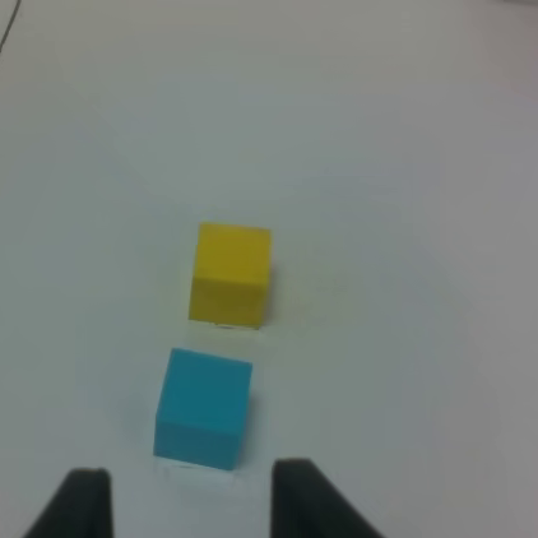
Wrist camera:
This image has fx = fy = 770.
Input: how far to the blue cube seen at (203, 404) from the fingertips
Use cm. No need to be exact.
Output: roughly 25 centimetres
